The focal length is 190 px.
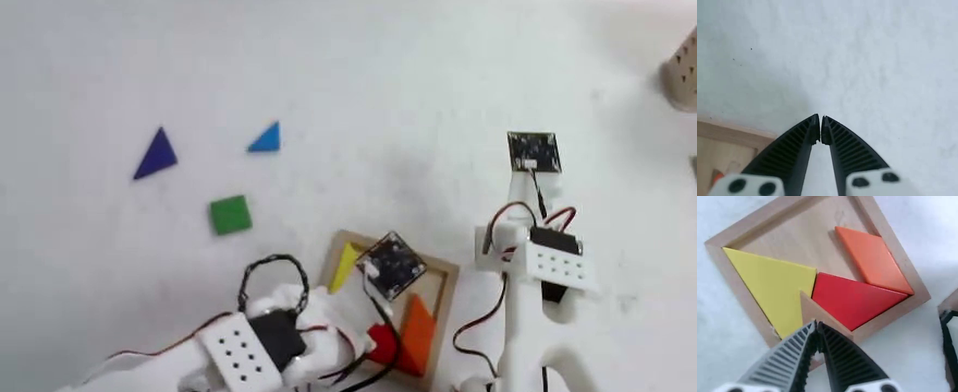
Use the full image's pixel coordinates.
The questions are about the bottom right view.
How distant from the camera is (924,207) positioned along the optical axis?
0.475 ft

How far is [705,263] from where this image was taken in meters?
0.144

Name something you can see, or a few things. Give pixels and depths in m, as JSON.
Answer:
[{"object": "wood-coloured wedge", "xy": [820, 315], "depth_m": 0.135}, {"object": "orange parallelogram", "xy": [872, 260], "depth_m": 0.136}, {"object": "yellow triangle", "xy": [773, 282], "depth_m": 0.137}, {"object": "red triangle", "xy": [855, 300], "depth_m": 0.137}]

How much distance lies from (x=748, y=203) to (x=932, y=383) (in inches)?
7.76

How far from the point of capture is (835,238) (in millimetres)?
143

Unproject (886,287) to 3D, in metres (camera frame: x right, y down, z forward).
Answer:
(0.042, -0.005, 0.137)

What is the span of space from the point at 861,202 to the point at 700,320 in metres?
0.149

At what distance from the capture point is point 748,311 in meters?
0.138

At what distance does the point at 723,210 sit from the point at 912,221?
14.4 centimetres

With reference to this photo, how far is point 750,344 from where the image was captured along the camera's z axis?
0.146 metres

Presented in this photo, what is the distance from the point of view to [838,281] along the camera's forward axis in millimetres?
136

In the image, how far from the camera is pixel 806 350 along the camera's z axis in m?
0.101

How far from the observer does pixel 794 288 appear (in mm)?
137

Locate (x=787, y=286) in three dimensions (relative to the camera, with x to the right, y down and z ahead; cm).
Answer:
(-2.9, -0.5, 13.7)
